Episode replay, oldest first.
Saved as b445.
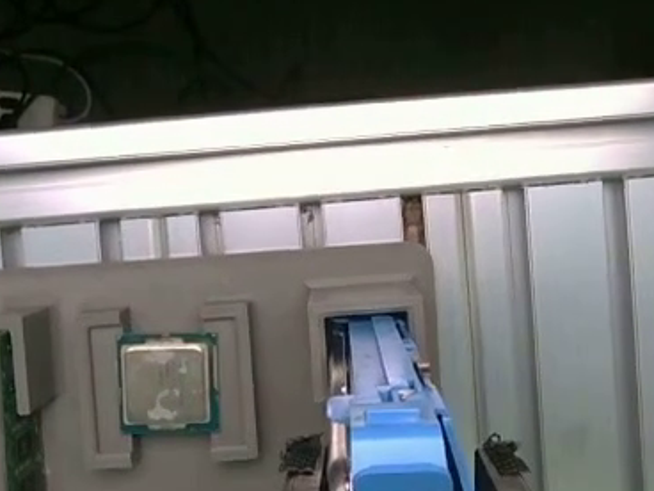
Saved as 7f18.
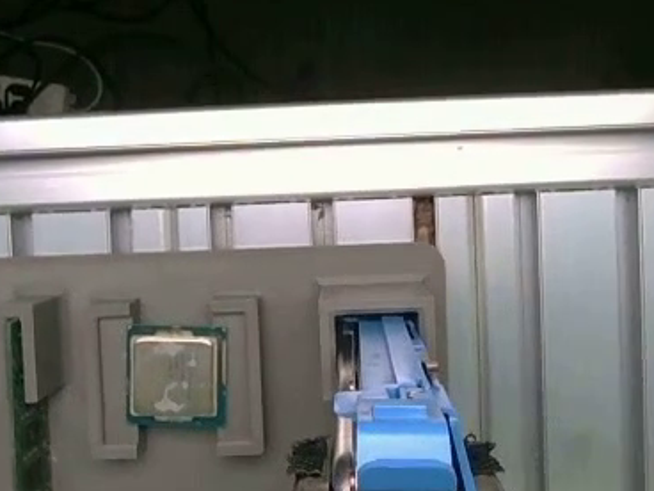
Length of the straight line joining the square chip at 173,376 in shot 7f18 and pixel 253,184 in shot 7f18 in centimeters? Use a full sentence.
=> As the crow flies, the square chip at 173,376 in shot 7f18 to pixel 253,184 in shot 7f18 is 7.7cm.
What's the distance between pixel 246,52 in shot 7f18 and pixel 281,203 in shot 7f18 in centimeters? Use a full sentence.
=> The actual distance between pixel 246,52 in shot 7f18 and pixel 281,203 in shot 7f18 is close to 85.8cm.
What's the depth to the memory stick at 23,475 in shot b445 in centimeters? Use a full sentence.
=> The distance from the camera to the memory stick at 23,475 in shot b445 is 26.1cm.
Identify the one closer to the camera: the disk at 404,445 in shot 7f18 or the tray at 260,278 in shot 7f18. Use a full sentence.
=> From the camera's viewpoint, the closer of the disk at 404,445 in shot 7f18 and the tray at 260,278 in shot 7f18 is the disk.
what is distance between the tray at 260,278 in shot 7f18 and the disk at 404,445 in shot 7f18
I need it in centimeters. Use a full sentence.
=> The tray at 260,278 in shot 7f18 and the disk at 404,445 in shot 7f18 sit about 14.6cm from each other.
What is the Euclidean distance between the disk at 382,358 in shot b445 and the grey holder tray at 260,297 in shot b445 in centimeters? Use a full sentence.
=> A string stretched from the disk at 382,358 in shot b445 to the grey holder tray at 260,297 in shot b445 would measure 8.9cm.
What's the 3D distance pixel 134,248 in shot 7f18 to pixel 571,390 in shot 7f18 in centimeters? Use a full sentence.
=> The estimated distance from pixel 571,390 in shot 7f18 to pixel 134,248 in shot 7f18 is 18.0cm.
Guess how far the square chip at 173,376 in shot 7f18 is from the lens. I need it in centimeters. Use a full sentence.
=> The camera is separated from the square chip at 173,376 in shot 7f18 by 26.1cm.
